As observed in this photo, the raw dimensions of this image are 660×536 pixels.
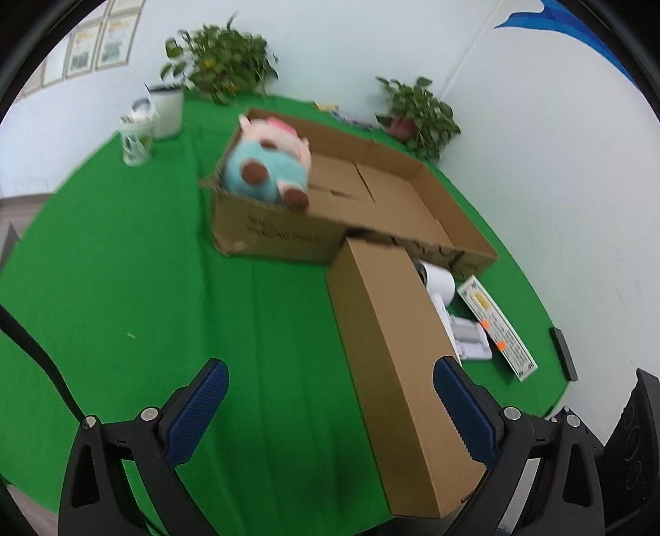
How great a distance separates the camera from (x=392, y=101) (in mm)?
1046

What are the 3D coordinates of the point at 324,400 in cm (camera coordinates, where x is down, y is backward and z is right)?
(10.2, -21.2, -0.4)

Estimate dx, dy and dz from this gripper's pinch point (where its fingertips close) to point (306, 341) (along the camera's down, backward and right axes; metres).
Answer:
(0.018, -0.113, -0.022)

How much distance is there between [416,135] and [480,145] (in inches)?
12.57

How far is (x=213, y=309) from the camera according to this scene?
224 millimetres

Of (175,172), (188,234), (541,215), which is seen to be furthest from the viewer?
(541,215)

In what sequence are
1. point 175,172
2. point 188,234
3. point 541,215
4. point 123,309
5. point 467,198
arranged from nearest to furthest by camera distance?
1. point 123,309
2. point 188,234
3. point 175,172
4. point 541,215
5. point 467,198

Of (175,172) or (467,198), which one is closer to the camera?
(175,172)

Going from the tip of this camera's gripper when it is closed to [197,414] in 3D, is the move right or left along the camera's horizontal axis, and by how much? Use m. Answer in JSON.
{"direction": "left", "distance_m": 0.047}

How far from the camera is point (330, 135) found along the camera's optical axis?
0.478m

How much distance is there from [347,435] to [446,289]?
0.229 m

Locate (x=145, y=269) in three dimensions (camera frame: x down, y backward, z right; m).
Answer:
(-0.018, -0.216, -0.192)

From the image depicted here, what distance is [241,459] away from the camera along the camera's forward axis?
6.01 inches

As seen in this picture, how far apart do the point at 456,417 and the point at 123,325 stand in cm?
25.4

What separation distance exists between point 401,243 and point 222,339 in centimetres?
22.6

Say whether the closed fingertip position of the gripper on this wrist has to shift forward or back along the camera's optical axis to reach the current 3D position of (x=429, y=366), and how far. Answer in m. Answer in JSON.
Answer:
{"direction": "forward", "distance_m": 0.064}

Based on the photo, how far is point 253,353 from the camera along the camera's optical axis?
214 millimetres

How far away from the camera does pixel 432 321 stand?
9.17 inches

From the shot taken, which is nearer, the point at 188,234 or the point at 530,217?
the point at 188,234

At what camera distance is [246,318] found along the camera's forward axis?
23.3 cm

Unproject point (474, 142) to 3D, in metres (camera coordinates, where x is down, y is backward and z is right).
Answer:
(-0.673, -0.900, 0.676)

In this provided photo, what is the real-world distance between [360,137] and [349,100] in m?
0.798

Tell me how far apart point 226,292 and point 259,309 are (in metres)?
0.038

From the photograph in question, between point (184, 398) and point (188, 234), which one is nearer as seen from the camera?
point (184, 398)

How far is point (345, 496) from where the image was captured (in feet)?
0.522

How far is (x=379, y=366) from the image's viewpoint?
201 mm

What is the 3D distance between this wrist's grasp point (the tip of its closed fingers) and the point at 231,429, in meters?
0.113
